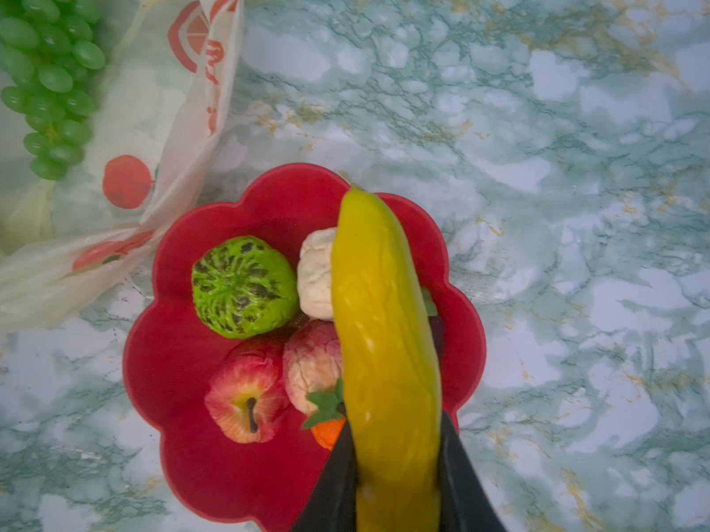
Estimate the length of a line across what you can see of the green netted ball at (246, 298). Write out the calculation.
Real size: about 6.4 cm
Opposite edges: (229, 239), (257, 334)
Size in the image = sqrt((257 - 229)^2 + (334 - 239)^2) = 99 px
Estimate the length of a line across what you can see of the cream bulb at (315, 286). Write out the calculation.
Real size: about 5.5 cm
Opposite edges: (314, 318), (318, 230)
Size in the image = sqrt((318 - 314)^2 + (318 - 230)^2) = 88 px
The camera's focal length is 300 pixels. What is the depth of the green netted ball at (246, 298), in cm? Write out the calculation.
Depth = focal length * real size / size in the image = 300 * 6.4 / 99 = 19.4 cm
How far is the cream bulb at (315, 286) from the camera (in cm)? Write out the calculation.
Depth = focal length * real size / size in the image = 300 * 5.5 / 88 = 18.8 cm
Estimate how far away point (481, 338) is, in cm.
21.1
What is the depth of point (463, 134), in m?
0.266
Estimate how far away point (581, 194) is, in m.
0.266
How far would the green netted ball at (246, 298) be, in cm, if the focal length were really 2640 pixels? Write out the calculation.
Depth = focal length * real size / size in the image = 2640 * 6.4 / 99 = 170.7 cm
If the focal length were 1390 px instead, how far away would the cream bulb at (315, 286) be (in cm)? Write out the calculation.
Depth = focal length * real size / size in the image = 1390 * 5.5 / 88 = 86.9 cm
